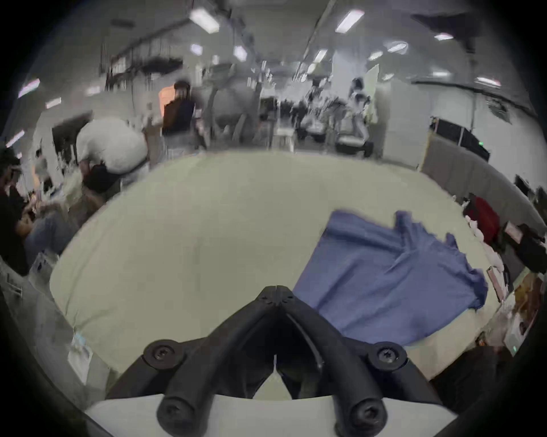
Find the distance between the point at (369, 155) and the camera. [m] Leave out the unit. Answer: 2.51
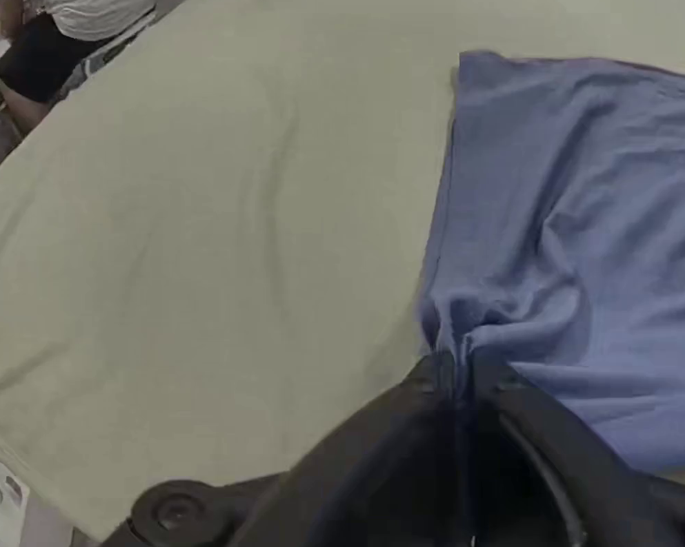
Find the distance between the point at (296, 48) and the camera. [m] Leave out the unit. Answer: 0.51
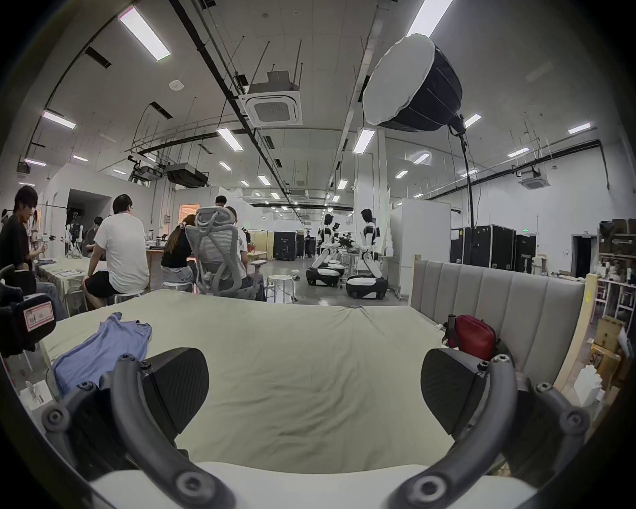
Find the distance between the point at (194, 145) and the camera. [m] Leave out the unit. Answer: 5.76
